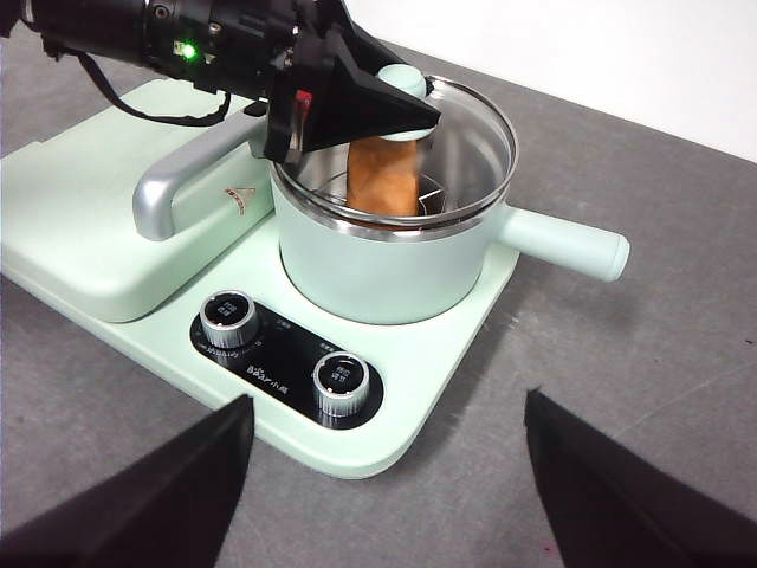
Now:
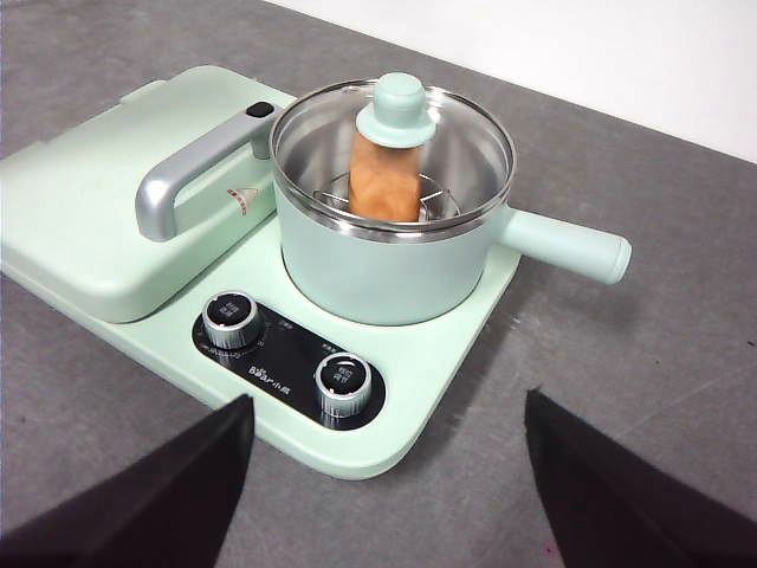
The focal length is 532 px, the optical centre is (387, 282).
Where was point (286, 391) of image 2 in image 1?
[284, 390]
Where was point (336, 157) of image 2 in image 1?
[334, 156]
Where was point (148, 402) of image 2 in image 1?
[146, 402]
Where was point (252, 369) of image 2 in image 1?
[250, 369]
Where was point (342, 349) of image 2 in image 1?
[340, 348]
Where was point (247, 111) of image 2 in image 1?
[245, 110]
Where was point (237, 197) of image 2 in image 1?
[234, 196]
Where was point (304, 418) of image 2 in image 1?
[303, 418]
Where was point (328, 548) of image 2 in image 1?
[326, 547]
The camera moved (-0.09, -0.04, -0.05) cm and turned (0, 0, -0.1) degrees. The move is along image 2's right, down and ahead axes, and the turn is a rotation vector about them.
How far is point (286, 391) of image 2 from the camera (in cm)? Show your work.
In image 1: (284, 390)
Lens distortion: small
With the camera's turn undone = (284, 390) rotated by (0, 0, 0.1) degrees = (284, 390)
Parallax in x = 284 − 286 = -2 px, too small to triangulate
Depth ≈ 31.8 cm
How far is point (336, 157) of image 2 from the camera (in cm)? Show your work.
In image 1: (334, 156)
Lens distortion: small
With the camera's turn undone = (334, 156) rotated by (0, 0, 0.1) degrees = (334, 156)
Parallax in x = 334 − 336 = -2 px, too small to triangulate
Depth ≈ 38.7 cm
